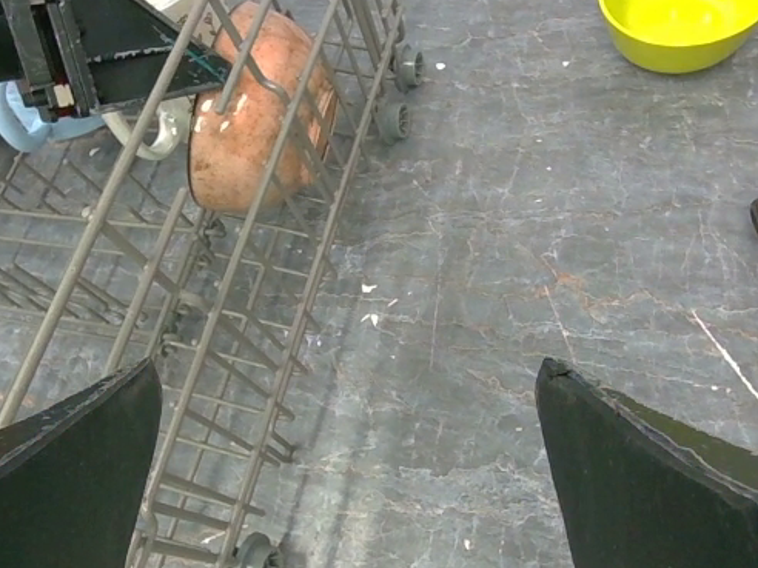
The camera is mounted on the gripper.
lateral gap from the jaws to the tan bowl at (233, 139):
Left by 6.6 centimetres
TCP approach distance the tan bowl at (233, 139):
22.1 centimetres
